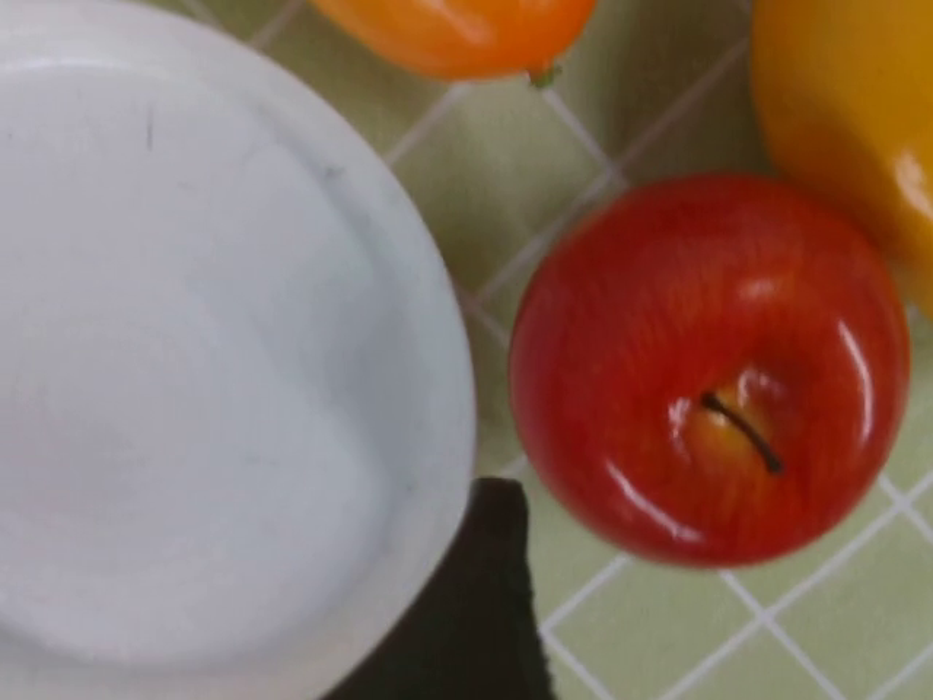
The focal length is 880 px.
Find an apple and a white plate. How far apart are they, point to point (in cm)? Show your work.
Apple: at (710, 350), depth ≈ 16.4 cm
White plate: at (238, 422), depth ≈ 23.0 cm
Gap across the image ≈ 10.6 cm
Depth gap = 23.0 − 16.4 = 6.6 cm
Total distance = √(gap across the image² + depth gap²) = √(10.6² + 6.6²) = 12.5 cm
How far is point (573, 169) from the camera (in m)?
0.22
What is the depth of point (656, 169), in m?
0.22
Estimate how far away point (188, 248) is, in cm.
22.1
